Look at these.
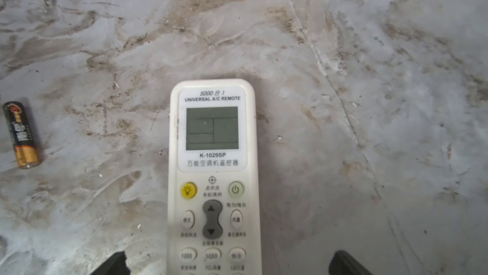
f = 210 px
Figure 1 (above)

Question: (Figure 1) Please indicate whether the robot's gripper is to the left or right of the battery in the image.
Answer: right

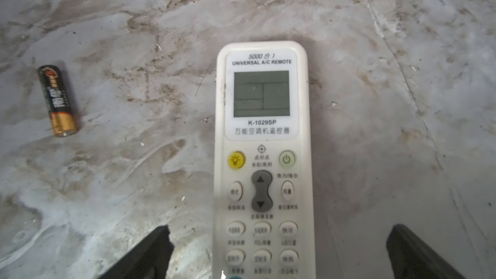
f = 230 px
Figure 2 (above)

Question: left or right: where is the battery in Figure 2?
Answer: left

